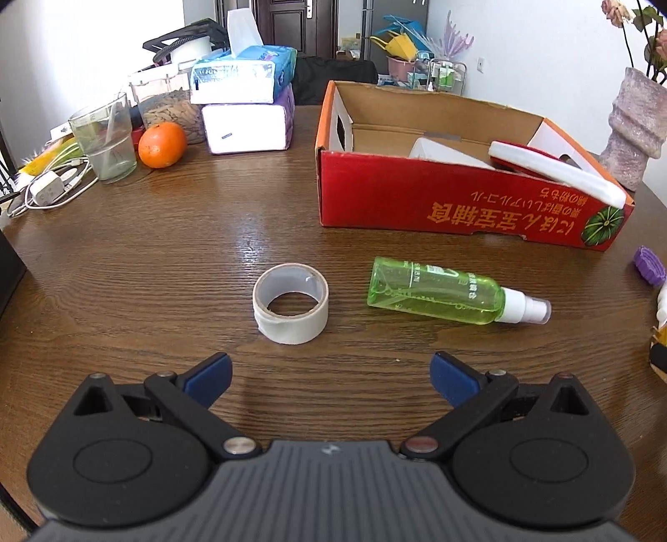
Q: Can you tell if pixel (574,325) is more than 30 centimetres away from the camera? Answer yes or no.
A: No
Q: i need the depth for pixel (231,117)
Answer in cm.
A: Pixel (231,117) sits about 31.0 centimetres away.
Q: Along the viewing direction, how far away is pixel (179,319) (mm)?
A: 193 millimetres from the camera.
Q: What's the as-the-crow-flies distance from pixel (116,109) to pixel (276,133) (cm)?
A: Roughly 21.3 centimetres in a straight line.
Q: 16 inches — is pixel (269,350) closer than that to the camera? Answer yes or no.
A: Yes
